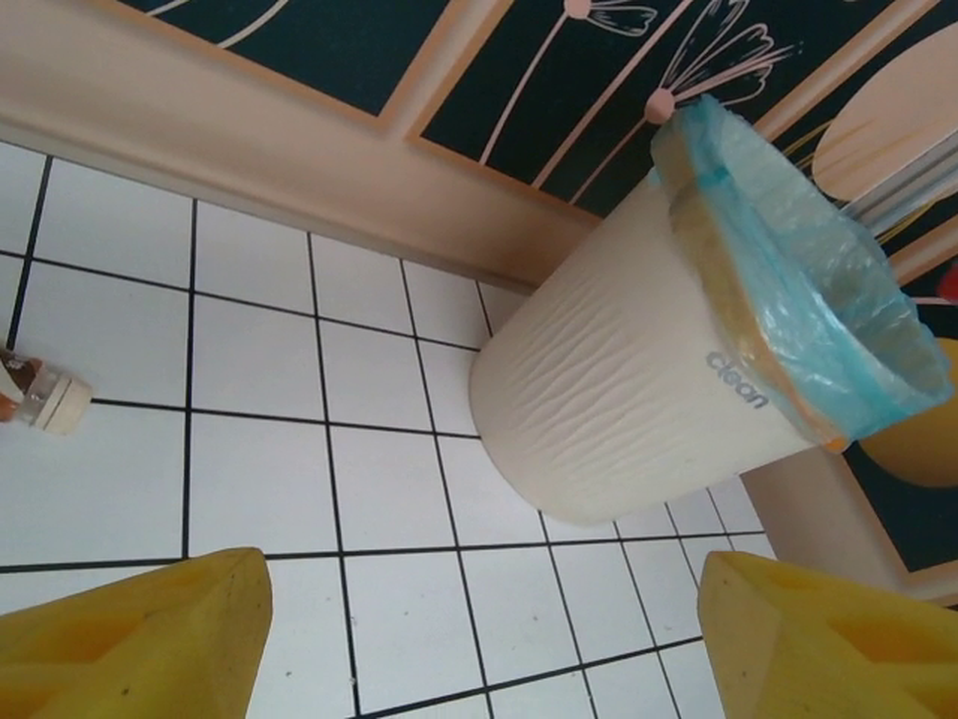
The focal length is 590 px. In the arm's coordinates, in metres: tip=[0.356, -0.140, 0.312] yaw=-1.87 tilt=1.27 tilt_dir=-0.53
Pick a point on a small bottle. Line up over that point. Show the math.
Small bottle: pixel (41, 396)
Spot straight below the gripper: below the picture
Offset right in the picture ≈ -0.100 m
Offset up in the picture ≈ 0.159 m
Picture right, in the arm's axes = (cos(yaw), sin(yaw)) = (cos(-1.87), sin(-1.87)) = (-0.295, -0.956)
Picture up, in the arm's axes = (-sin(yaw), cos(yaw)) = (0.956, -0.295)
Move = offset right × picture right + offset up × picture up = -0.100 × (-0.295, -0.956) + 0.159 × (0.956, -0.295) = (0.182, 0.049) m
Target = tip + move = (0.356, -0.140) + (0.182, 0.049) = (0.538, -0.091) m
Length of the move = √(0.182² + 0.049²) = 0.188 m
Lined up before the move (within 0.02 m)? 0.188 ≥ 0.02, so no
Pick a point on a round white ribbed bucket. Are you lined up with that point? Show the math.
Round white ribbed bucket: pixel (629, 390)
Spot straight below the gripper: below the picture
Offset right in the picture ≈ 0.228 m
Offset up in the picture ≈ 0.236 m
Picture right, in the arm's axes = (cos(yaw), sin(yaw)) = (cos(-1.87), sin(-1.87)) = (-0.295, -0.956)
Picture up, in the arm's axes = (-sin(yaw), cos(yaw)) = (0.956, -0.295)
Move = offset right × picture right + offset up × picture up = 0.228 × (-0.295, -0.956) + 0.236 × (0.956, -0.295) = (0.158, -0.288) m
Target = tip + move = (0.356, -0.140) + (0.158, -0.288) = (0.514, -0.428) m
Length of the move = √(0.158² + (-0.288)²) = 0.328 m
Lined up (within 0.02 m)? 0.328 ≥ 0.02, so no
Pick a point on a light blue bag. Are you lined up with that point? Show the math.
Light blue bag: pixel (809, 298)
Spot straight below the gripper: below the picture
Offset right in the picture ≈ 0.226 m
Offset up in the picture ≈ 0.213 m
Picture right, in the arm's axes = (cos(yaw), sin(yaw)) = (cos(-1.87), sin(-1.87)) = (-0.295, -0.956)
Picture up, in the arm's axes = (-sin(yaw), cos(yaw)) = (0.956, -0.295)
Move = offset right × picture right + offset up × picture up = 0.226 × (-0.295, -0.956) + 0.213 × (0.956, -0.295) = (0.137, -0.279) m
Target = tip + move = (0.356, -0.140) + (0.137, -0.279) = (0.493, -0.419) m
Length of the move = √(0.137² + (-0.279)²) = 0.311 m
Lined up (within 0.02 m)? 0.311 ≥ 0.02, so no
